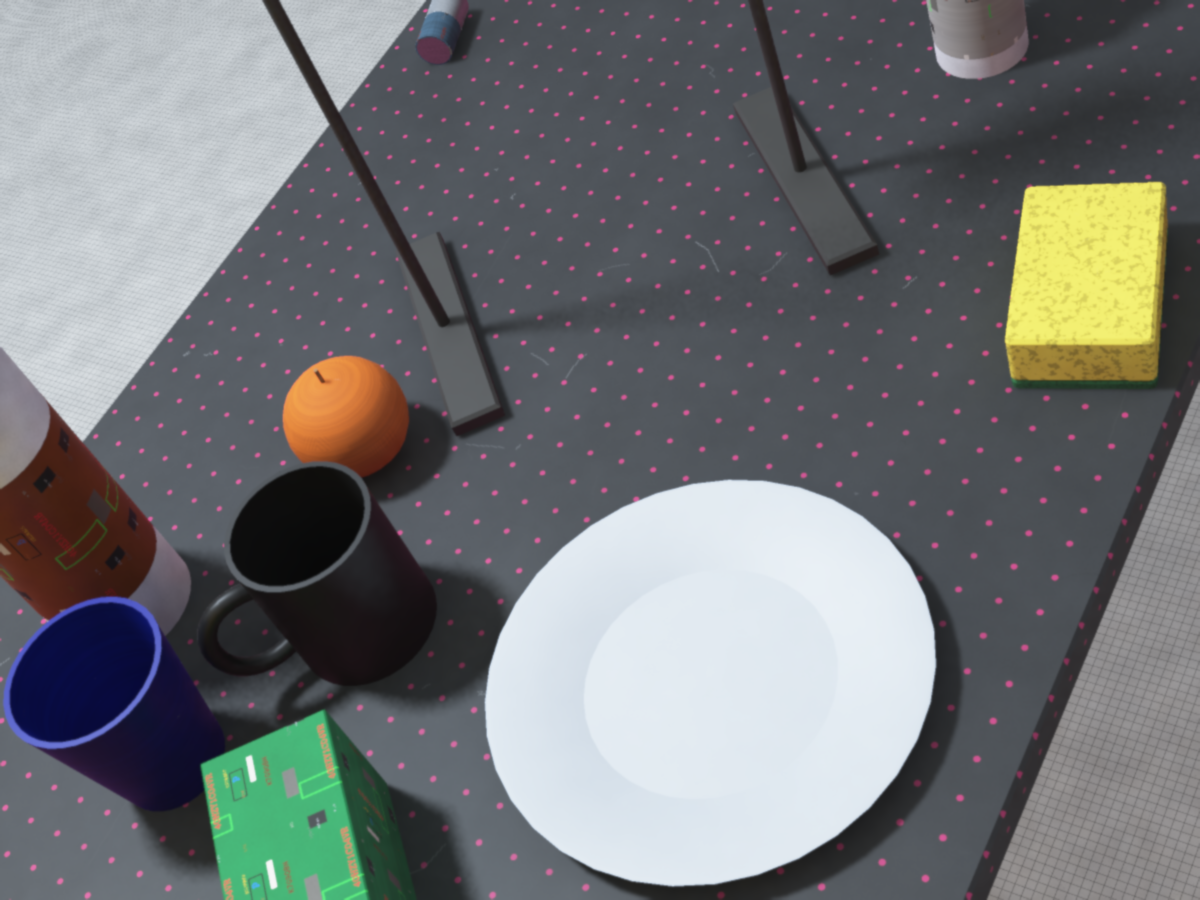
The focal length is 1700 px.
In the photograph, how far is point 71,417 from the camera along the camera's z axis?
8.032 feet

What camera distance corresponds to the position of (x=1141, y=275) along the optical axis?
83.9 centimetres

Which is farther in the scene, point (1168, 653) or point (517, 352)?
point (1168, 653)

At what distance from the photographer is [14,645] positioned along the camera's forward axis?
0.959 m

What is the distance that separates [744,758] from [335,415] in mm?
295

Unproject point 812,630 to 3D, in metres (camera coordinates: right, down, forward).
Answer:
(0.101, 0.086, 0.810)

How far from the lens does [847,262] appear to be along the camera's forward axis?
0.945 m

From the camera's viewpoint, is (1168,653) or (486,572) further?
(1168,653)

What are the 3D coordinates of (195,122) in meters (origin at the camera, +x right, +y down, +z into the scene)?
(-0.670, -0.542, 2.807)

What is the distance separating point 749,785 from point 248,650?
294 mm

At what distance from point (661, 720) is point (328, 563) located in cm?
21.3

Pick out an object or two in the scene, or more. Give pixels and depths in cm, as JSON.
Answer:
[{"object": "battery", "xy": [441, 30], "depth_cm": 116.0}, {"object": "cup", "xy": [98, 686], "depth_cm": 86.2}]

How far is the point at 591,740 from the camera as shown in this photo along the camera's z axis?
807 millimetres

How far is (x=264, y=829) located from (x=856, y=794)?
0.851ft

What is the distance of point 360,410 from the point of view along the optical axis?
3.002ft

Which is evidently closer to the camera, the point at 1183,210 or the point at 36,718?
the point at 36,718

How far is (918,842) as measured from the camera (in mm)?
734

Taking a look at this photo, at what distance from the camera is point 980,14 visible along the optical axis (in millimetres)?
976
